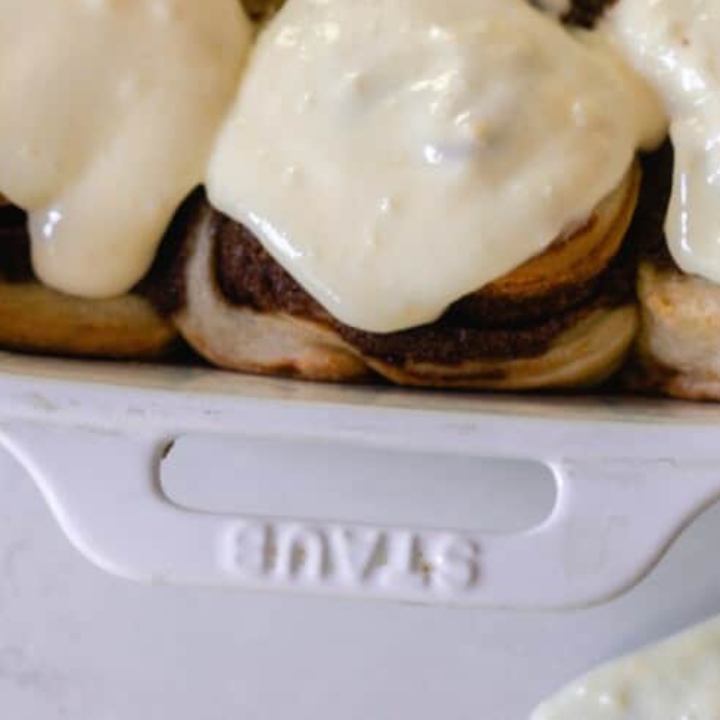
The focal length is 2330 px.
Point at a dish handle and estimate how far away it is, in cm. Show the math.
Location: (358, 552)
Opposite edges: (50, 505), (664, 546)
Apparent span = sqrt((664 - 50)^2 + (546 - 505)^2) = 615 px
Real span: about 9.9 cm
Depth = focal length * real span / apparent span = 2330 * 9.9 / 615 = 37.5 cm
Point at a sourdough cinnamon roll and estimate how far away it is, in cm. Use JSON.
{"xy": [27, 102], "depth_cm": 39.1}
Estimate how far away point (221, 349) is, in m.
0.403
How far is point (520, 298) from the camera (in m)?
0.392
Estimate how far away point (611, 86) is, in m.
0.398
